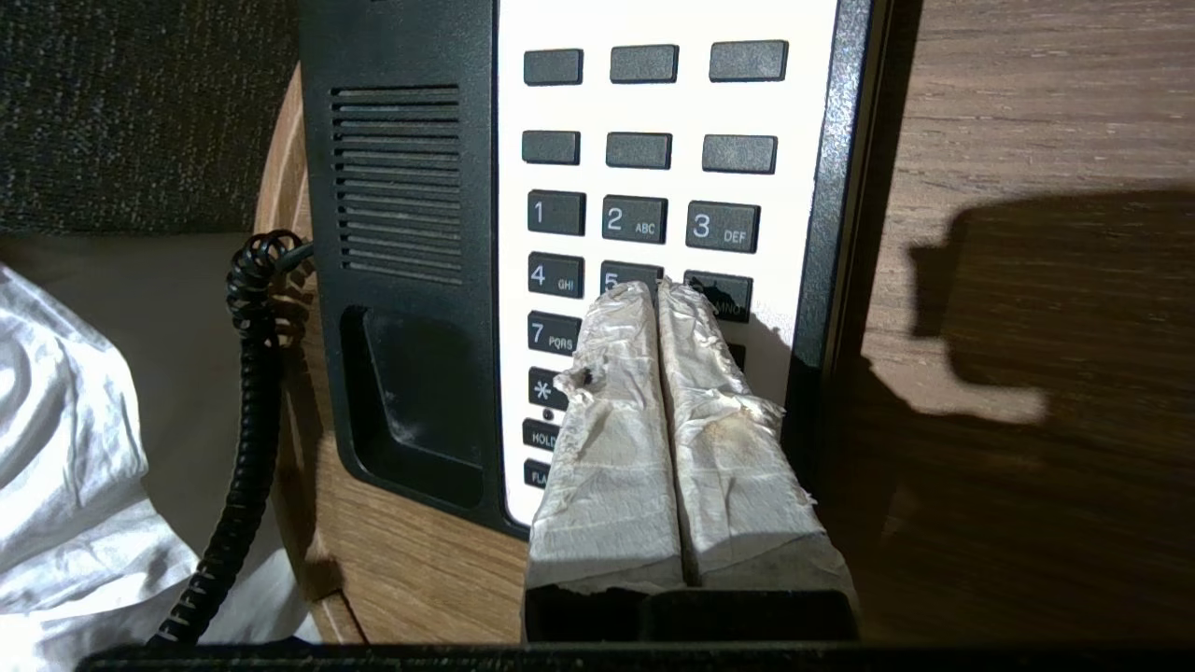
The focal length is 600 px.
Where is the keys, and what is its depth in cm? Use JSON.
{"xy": [635, 218], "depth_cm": 13.5}
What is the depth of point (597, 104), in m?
0.134
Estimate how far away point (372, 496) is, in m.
0.252
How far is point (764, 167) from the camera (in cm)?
12.1
